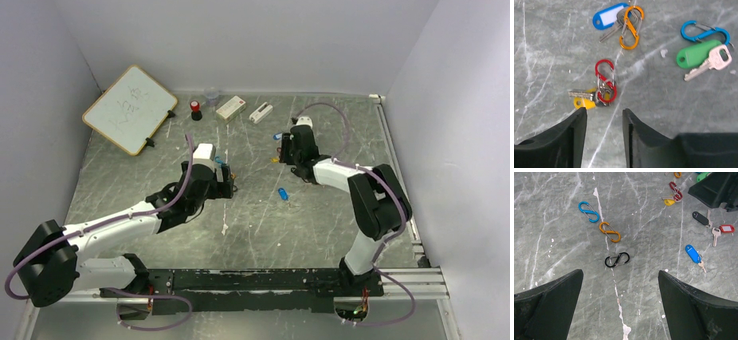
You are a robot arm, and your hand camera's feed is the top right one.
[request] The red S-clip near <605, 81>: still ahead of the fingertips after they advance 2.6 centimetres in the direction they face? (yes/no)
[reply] yes
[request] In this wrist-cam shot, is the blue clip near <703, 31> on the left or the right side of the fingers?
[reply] right
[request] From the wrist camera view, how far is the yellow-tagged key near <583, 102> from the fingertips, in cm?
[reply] 6.1 centimetres
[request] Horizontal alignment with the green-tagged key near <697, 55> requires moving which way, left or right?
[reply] right
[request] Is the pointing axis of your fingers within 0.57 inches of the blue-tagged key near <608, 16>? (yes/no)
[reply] no
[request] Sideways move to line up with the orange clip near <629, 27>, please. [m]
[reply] right 0.025 metres
